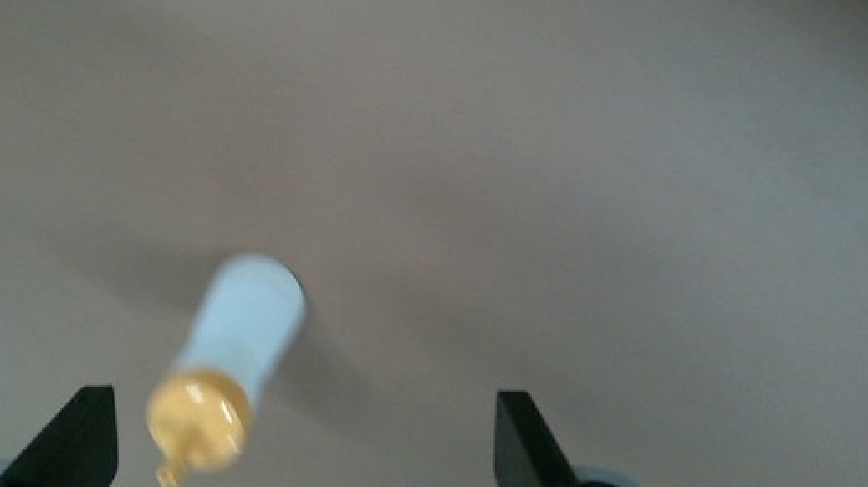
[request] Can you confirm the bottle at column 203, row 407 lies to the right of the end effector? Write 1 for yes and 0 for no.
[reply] 0
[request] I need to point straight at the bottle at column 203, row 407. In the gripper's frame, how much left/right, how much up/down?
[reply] left 6.9 centimetres; down 9.1 centimetres
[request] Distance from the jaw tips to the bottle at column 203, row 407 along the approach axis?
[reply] roughly 17.7 centimetres
